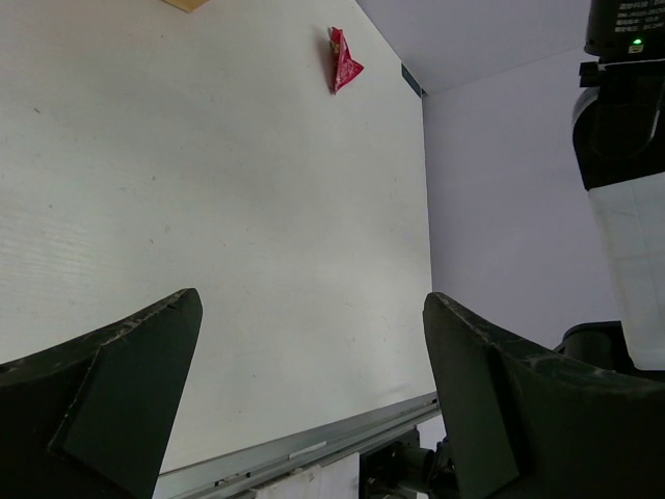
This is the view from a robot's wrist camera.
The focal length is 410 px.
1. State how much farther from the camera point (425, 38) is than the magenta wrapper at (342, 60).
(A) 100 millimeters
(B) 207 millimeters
B
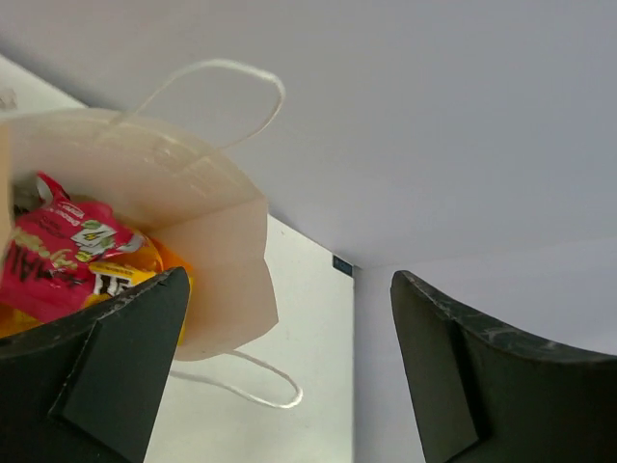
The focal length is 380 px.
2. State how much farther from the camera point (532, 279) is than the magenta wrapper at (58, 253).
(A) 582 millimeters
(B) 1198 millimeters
A
